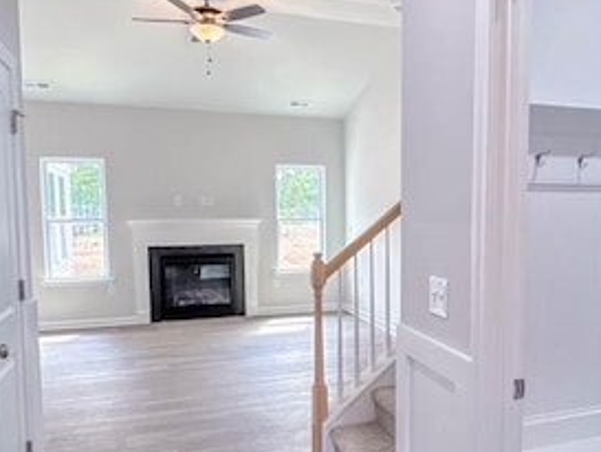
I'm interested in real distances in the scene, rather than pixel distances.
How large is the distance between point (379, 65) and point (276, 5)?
5.21ft

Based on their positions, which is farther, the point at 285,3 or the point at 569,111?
the point at 285,3

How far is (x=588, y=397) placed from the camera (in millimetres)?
2083

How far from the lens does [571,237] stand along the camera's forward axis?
2.03 meters

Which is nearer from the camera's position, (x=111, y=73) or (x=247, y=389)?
(x=247, y=389)

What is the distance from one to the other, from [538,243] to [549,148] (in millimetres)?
347

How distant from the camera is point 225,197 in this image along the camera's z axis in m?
7.50

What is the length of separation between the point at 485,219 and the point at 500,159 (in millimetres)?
154

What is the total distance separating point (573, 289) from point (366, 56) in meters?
4.80

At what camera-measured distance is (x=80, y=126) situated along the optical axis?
7106 millimetres

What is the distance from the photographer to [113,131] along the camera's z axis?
7177mm

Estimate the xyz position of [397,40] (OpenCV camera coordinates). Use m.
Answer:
(1.08, -1.93, 6.06)

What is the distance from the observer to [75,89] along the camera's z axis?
6765 millimetres

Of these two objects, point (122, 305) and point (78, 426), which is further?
point (122, 305)

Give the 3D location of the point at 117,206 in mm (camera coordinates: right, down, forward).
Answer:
(-2084, -209, 7225)

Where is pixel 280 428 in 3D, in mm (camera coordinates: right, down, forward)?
(-91, 1286, 3597)

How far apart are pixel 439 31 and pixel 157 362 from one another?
4.40 meters

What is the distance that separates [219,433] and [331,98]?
464 centimetres

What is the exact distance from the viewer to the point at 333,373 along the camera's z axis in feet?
14.3

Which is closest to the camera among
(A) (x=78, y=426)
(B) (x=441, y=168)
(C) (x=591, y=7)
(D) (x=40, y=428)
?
(B) (x=441, y=168)

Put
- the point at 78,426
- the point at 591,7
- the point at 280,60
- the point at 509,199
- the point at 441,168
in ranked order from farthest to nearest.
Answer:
the point at 280,60 → the point at 78,426 → the point at 591,7 → the point at 441,168 → the point at 509,199

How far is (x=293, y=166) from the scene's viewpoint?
302 inches

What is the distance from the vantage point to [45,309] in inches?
271
